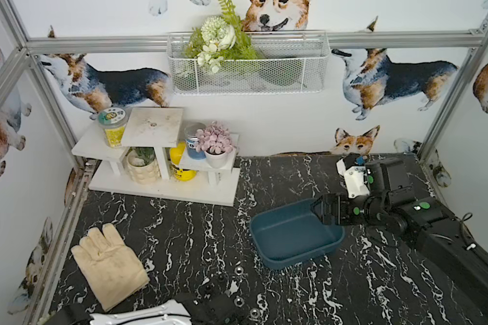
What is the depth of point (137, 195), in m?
1.139
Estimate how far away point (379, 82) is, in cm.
107.1
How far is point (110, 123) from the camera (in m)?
0.992
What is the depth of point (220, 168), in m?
0.990
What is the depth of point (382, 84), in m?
1.079
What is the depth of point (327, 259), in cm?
99.3
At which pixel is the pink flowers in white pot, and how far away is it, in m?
(213, 140), 0.912 m
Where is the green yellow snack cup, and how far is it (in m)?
(112, 119), 0.998 m
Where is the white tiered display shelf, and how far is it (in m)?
(159, 155), 1.089 m
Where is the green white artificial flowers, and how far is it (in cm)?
(223, 36), 78.6 cm
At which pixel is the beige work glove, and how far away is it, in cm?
(116, 274), 96.2 cm
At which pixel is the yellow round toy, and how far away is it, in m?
(175, 154), 1.074 m
